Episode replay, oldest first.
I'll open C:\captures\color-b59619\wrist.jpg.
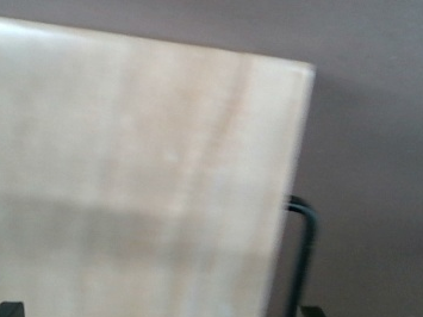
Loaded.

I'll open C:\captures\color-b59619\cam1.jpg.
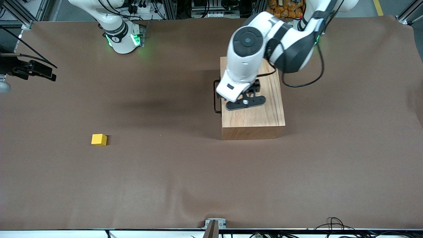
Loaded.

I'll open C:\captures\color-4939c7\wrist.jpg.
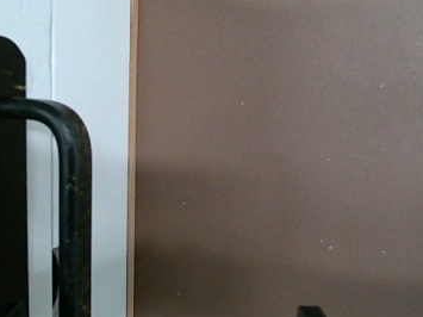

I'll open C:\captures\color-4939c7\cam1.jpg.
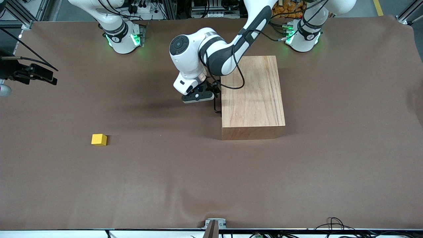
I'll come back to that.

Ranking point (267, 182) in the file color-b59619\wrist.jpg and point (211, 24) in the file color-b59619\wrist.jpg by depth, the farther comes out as point (211, 24) in the file color-b59619\wrist.jpg.
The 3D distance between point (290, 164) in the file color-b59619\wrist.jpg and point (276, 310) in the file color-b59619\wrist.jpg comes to 30.1 cm.
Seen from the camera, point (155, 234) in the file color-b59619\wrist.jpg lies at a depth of 24.3 cm.
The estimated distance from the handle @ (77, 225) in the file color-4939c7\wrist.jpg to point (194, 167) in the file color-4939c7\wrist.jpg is 16.6 cm.
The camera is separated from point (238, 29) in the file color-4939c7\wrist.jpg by 29.7 cm.
